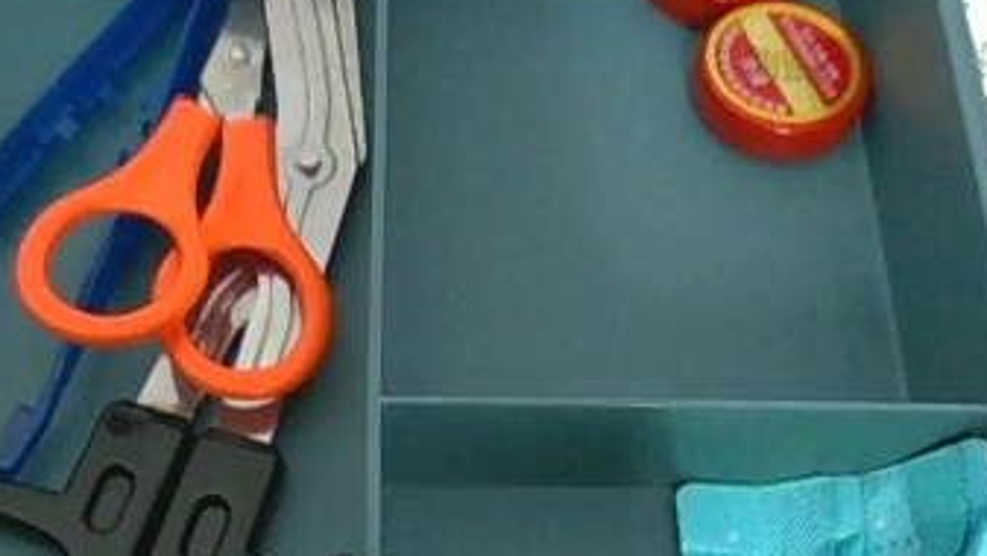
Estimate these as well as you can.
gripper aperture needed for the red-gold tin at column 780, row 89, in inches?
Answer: 1.0 in.
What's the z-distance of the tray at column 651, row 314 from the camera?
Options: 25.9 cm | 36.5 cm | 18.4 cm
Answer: 18.4 cm
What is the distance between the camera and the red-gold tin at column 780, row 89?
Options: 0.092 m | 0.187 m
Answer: 0.187 m
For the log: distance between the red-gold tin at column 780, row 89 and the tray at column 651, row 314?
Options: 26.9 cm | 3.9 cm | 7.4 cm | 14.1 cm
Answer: 3.9 cm
